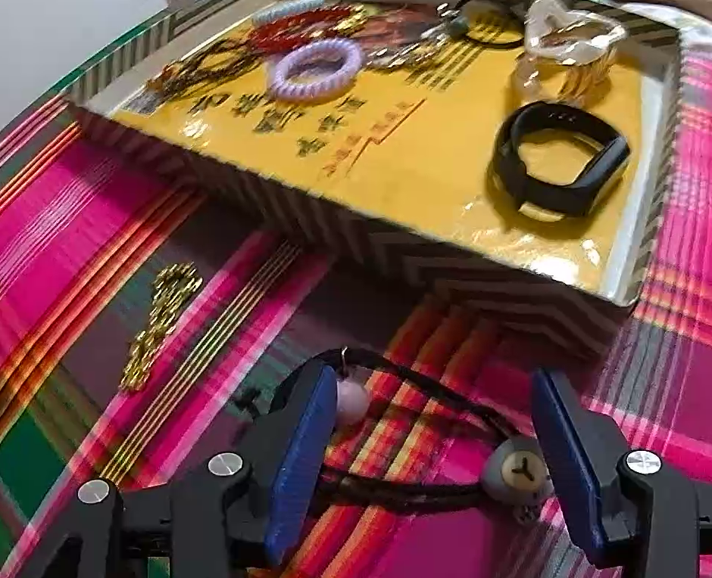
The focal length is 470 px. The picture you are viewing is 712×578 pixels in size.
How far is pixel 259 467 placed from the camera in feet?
0.26

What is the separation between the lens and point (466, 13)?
0.28m

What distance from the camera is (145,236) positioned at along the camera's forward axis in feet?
0.65

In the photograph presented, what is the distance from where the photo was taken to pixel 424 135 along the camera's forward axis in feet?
0.67

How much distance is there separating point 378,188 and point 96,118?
0.16 metres

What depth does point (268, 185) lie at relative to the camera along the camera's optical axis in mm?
157

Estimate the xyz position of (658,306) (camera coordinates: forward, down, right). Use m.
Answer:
(0.143, 0.008, 0.108)

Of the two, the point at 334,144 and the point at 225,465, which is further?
the point at 334,144

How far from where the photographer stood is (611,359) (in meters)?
0.14

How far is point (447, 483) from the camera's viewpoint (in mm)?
123

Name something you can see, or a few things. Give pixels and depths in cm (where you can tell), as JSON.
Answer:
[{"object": "black cord necklace", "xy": [411, 495]}, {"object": "gold chain", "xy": [161, 313]}, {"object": "black wristband", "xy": [559, 162], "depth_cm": 18.6}]

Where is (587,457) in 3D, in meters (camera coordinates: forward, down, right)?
(0.075, 0.032, 0.042)

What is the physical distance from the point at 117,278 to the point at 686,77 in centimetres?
34.7

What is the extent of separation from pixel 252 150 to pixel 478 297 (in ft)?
0.44

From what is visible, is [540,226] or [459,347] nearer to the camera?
[459,347]

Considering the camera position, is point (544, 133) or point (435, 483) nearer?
point (435, 483)

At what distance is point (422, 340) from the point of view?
15.1 cm

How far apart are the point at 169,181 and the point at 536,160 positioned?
17.6 cm
